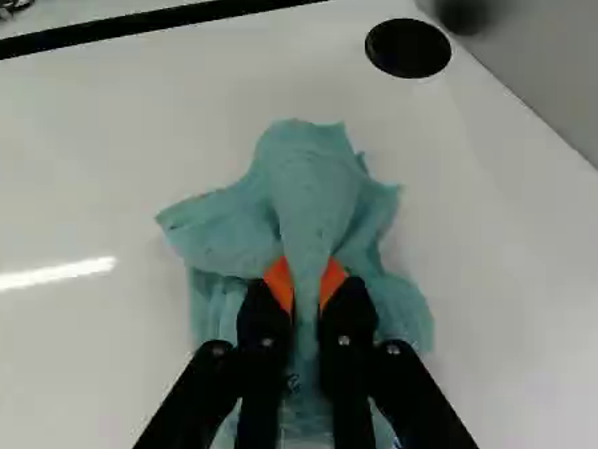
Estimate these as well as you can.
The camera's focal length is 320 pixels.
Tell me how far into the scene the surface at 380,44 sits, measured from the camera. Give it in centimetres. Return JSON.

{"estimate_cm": 32.6}

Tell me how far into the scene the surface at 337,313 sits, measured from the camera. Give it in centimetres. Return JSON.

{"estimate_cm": 12.7}

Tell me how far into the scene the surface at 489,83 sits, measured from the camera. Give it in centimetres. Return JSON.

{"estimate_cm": 30.6}

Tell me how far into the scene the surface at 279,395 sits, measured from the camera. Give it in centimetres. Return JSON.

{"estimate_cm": 11.2}

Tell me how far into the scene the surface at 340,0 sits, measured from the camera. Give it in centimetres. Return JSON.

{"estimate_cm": 35.7}

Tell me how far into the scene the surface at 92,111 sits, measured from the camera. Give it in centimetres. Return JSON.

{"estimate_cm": 29.9}

